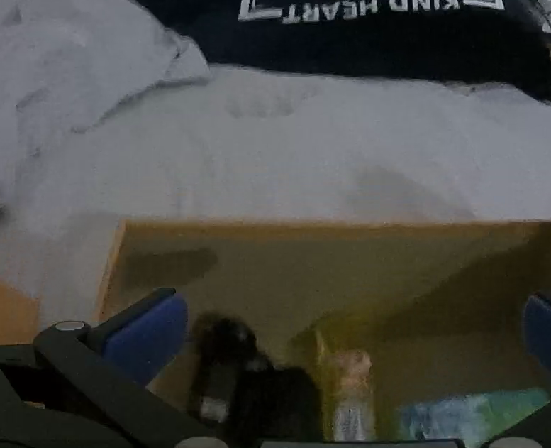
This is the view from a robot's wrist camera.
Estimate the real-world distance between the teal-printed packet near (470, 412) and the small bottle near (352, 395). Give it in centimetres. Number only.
7.2
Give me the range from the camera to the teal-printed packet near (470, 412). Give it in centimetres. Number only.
26.8
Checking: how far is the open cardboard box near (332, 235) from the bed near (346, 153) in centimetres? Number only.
29.2
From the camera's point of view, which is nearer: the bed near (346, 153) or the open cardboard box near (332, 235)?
open cardboard box
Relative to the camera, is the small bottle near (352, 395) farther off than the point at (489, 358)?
No.
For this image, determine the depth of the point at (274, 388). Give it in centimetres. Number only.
31.4
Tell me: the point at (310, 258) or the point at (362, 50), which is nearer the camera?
point at (310, 258)
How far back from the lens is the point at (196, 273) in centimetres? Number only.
32.9
